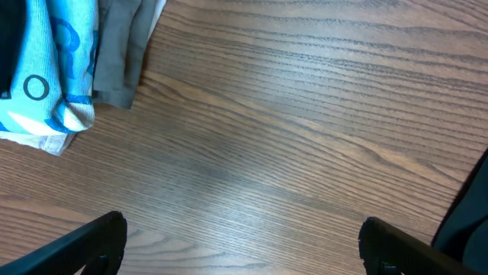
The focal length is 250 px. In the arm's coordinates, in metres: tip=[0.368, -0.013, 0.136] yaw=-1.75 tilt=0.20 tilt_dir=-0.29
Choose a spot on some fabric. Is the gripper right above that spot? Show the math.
Fabric: at (46, 108)
Where the gripper would land: (240, 135)
Error right in the image ≈ -0.113 m
Error up in the image ≈ 0.036 m
Image right, in the arm's axes = (cos(yaw), sin(yaw)) = (cos(-1.75), sin(-1.75)) = (-0.178, -0.984)
Image up, in the arm's axes = (-sin(yaw), cos(yaw)) = (0.984, -0.178)
Move = error right * image right + error up * image up = -0.113 * (-0.178, -0.984) + 0.036 * (0.984, -0.178) = (0.056, 0.105) m
Target = tip + move = (0.368, -0.013) + (0.056, 0.105) = (0.424, 0.092) m
Distance to move = sqrt(0.056^2 + 0.105^2) = 0.119 m
Lined up (within 0.02 m)? 0.119 >= 0.02, so no
